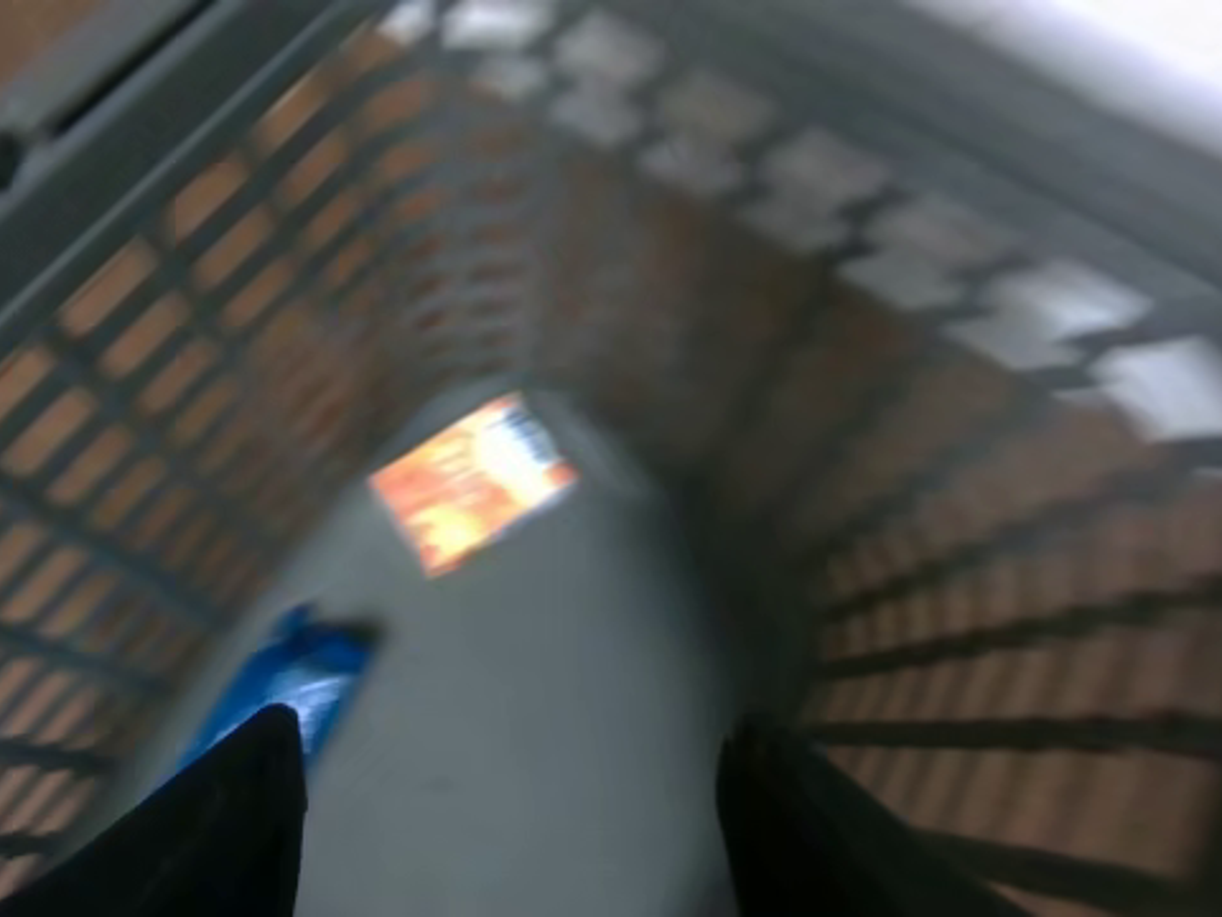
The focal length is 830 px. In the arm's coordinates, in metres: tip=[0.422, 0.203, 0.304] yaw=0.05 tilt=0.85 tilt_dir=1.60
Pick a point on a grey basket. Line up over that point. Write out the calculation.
Grey basket: at (905, 296)
Where the gripper would land: (484, 789)
Offset right in the image ≈ 0.117 m
Offset up in the image ≈ 0.129 m
Image right, in the arm's axes = (cos(yaw), sin(yaw)) = (cos(0.05), sin(0.05)) = (0.999, 0.050)
Image up, in the arm's axes = (-sin(yaw), cos(yaw)) = (-0.050, 0.999)
Move = offset right × image right + offset up × image up = 0.117 × (0.999, 0.050) + 0.129 × (-0.050, 0.999) = (0.110, 0.135) m
New position = tip + move = (0.422, 0.203) + (0.110, 0.135) = (0.532, 0.338) m
Length of the move = √(0.110² + 0.135²) = 0.174 m
Lined up to begin with (within 0.02 m)? 0.174 ≥ 0.02, so no
